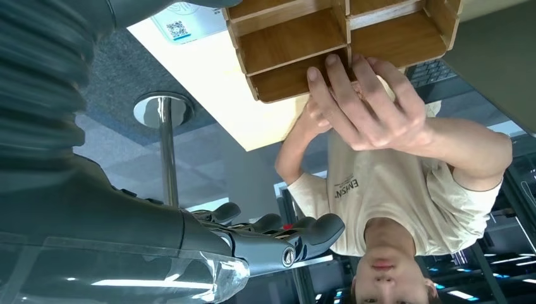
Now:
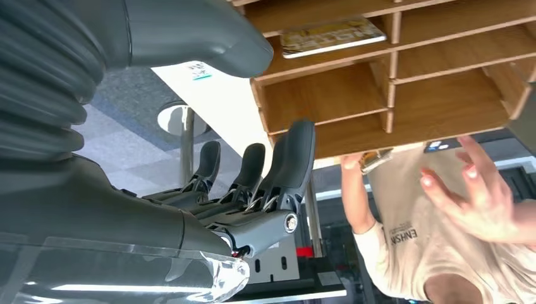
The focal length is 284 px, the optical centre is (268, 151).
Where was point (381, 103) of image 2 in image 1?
[341, 40]
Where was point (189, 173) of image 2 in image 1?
[171, 166]
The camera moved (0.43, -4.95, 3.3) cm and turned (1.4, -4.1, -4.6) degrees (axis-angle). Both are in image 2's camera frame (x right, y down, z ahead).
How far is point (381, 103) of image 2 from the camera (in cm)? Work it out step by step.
Same point in image 1: (341, 40)
Lens distortion: small
Corrected for the turn = (341, 40) rotated by (-1.4, 4.1, 4.6) degrees = (371, 53)
Disparity in y = 53 - 103 = -50 px
Pixels from centre = 53 - 151 = -98 px
Depth = (focal length * move down - pixels from centre * move ahead) / disparity = (284 * (-4.95) - (-98) * 3.3) / (-50) = (-1405.8 - (-323.4)) / (-50) = -1082.4 / (-50) = 21.6 cm
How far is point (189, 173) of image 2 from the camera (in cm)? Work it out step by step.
Same point in image 1: (171, 166)
Lens distortion: small
Corrected for the turn = (171, 166) rotated by (-1.4, 4.1, 4.6) degrees = (192, 166)
Disparity in y = 166 - 173 = -7 px, too small to triangulate
Depth by eye: about 146.4 cm
